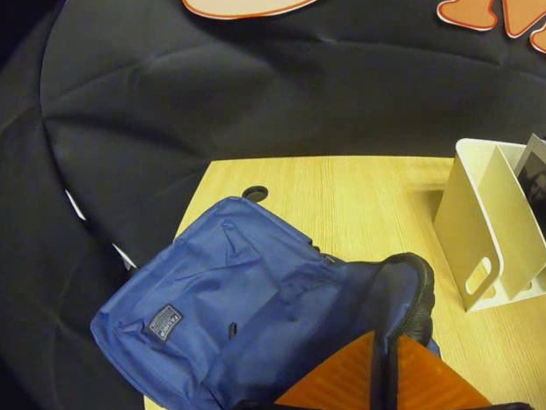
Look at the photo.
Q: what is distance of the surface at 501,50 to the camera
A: Roughly 0.328 m.
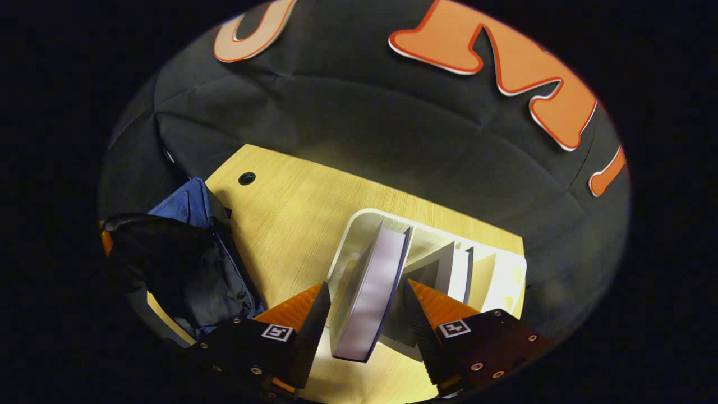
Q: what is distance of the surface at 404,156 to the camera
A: Roughly 0.366 m.
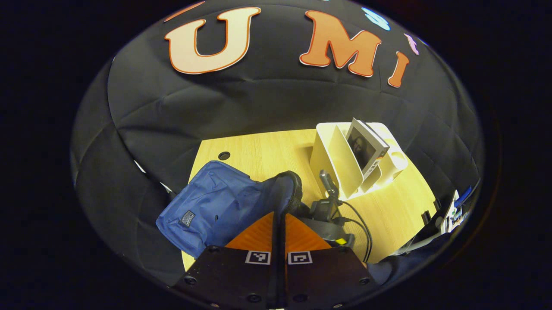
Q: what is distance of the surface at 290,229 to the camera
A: Roughly 0.106 m.
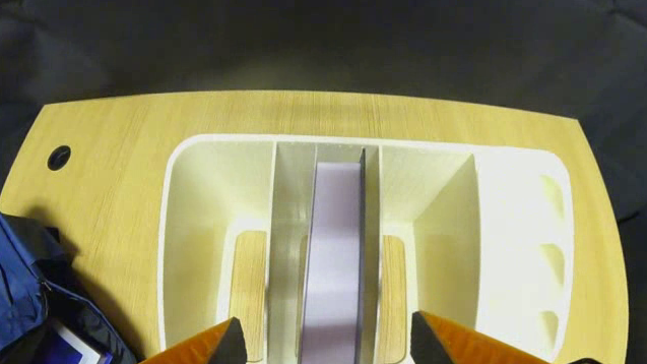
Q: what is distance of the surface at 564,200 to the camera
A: Roughly 0.236 m.
